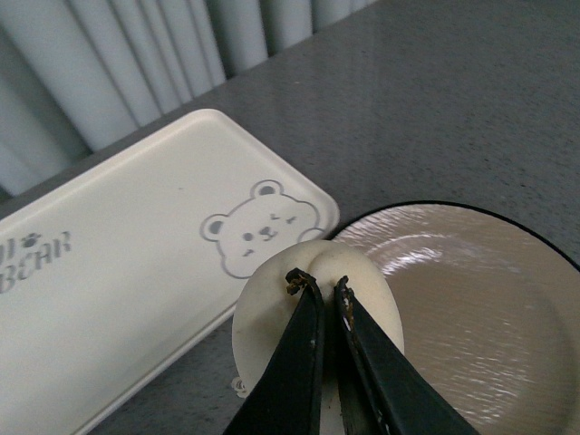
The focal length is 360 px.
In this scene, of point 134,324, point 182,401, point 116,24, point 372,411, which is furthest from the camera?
point 116,24

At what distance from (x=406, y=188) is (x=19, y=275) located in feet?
1.376

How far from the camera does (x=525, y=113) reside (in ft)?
1.461

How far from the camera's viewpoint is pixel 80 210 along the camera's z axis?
16.57 inches

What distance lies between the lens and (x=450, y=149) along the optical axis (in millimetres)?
422

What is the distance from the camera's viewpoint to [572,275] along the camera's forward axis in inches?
10.45

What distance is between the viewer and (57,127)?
0.454m

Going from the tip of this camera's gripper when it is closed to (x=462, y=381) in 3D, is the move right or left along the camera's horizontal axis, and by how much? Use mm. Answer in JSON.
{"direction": "right", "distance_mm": 114}

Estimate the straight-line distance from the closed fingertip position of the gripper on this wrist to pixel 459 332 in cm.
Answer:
22.0

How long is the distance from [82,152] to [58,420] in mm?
340

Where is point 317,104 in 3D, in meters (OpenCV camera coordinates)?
(0.038, -0.163, 0.499)

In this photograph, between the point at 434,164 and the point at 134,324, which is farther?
the point at 434,164

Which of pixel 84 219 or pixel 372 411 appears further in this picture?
pixel 84 219

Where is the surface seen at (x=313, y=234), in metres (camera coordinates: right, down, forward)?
(0.023, 0.011, 0.367)

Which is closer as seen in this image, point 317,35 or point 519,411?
point 519,411

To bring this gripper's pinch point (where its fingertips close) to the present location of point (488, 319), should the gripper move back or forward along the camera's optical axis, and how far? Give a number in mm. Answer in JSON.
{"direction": "forward", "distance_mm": 175}

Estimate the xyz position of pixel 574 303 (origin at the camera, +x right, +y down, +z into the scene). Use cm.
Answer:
(20.5, 5.8, 25.8)

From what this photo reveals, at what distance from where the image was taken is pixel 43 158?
44.4 cm

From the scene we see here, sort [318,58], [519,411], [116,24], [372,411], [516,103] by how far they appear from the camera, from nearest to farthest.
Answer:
[372,411]
[519,411]
[116,24]
[516,103]
[318,58]

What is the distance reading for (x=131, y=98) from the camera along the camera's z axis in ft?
1.515

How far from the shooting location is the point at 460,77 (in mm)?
503

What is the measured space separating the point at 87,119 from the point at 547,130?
1.829 ft

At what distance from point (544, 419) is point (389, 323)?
207 millimetres

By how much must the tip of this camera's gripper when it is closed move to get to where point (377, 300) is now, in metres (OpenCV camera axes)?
(0.017, 0.002, 0.005)

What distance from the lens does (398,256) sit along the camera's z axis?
1.012 feet

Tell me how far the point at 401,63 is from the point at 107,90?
0.408m

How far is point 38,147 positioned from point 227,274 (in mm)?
294
